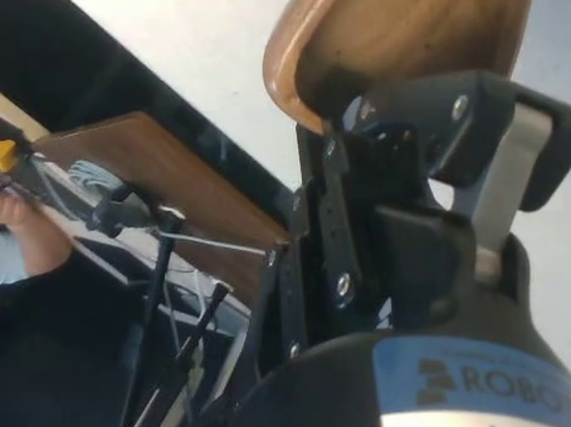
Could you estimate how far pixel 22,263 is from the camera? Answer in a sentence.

It's roughly 1.67 meters from the lens.

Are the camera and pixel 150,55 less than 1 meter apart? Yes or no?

yes

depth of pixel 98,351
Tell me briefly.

2.26 meters, roughly.

